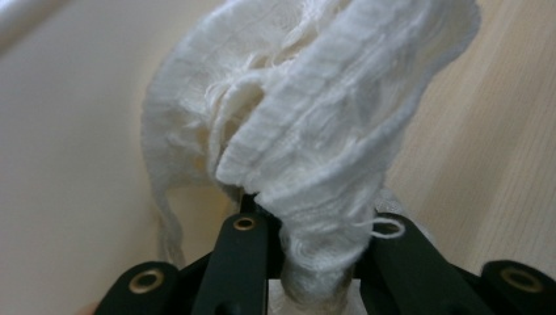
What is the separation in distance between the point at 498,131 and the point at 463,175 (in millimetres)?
33

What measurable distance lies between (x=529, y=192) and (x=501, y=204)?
0.046ft

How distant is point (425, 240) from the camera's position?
0.067 meters

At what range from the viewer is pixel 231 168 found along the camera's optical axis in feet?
0.232

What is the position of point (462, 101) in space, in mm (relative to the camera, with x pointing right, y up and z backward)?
(112, 34, -172)

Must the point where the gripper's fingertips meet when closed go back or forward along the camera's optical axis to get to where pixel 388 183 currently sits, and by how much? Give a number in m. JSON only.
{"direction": "forward", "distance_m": 0.050}

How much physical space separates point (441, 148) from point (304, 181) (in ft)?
0.438

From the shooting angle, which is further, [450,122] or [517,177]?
[450,122]

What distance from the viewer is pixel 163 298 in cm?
5.4

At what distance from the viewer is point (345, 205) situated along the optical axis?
2.56 inches

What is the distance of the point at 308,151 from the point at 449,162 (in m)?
0.131

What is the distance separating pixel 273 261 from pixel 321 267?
14 millimetres

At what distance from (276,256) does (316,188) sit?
0.025m

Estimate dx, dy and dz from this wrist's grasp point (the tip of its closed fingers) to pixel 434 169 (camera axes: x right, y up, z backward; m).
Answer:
(0.078, 0.001, -0.046)

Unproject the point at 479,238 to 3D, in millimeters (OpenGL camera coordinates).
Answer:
(99, -39, -138)

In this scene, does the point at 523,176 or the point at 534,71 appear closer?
the point at 523,176

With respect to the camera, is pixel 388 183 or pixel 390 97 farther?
pixel 388 183

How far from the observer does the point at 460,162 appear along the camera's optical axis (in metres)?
0.157

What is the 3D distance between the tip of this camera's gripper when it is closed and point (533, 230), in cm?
11.6

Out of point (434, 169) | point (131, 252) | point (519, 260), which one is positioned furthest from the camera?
point (131, 252)

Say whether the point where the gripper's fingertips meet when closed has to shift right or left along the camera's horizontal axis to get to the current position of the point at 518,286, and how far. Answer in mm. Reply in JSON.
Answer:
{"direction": "right", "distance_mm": 37}

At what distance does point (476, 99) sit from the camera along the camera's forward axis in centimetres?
17.0

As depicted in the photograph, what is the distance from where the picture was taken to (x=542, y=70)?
16.6 centimetres

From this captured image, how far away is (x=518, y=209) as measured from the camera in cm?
13.9

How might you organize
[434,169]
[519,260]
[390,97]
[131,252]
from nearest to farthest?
[390,97] < [519,260] < [434,169] < [131,252]

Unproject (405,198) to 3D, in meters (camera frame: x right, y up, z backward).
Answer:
(0.071, -0.023, -0.157)

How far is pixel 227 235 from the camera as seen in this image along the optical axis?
70mm
